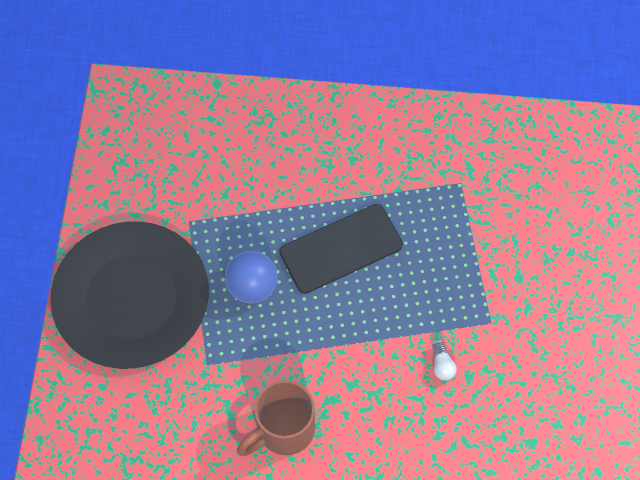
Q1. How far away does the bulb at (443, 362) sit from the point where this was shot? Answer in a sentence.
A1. The bulb at (443, 362) sits about 168 cm away.

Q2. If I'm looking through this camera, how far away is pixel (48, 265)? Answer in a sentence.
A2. I'd say 254 cm.

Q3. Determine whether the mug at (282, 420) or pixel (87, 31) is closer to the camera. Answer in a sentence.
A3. That's the mug at (282, 420).

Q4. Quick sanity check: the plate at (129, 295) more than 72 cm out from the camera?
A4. Yes

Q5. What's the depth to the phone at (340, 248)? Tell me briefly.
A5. About 176 cm from the camera.

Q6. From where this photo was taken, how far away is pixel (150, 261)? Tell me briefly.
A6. Close to 176 cm.

